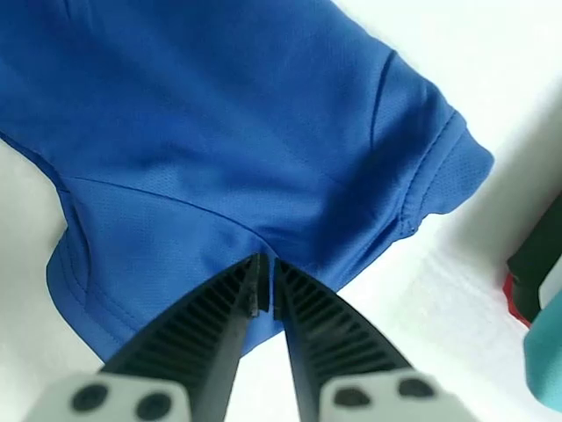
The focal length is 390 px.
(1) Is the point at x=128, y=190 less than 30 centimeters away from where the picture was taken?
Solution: Yes.
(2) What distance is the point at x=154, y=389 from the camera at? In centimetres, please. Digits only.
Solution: 7.3
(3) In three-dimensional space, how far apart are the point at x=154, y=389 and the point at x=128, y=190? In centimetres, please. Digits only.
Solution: 12.5
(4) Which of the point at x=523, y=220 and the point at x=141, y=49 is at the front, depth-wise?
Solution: point at x=141, y=49
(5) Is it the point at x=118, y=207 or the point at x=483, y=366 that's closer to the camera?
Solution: point at x=118, y=207
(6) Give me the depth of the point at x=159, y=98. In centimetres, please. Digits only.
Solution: 17.6
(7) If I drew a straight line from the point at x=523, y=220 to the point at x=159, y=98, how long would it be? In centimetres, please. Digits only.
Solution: 18.9
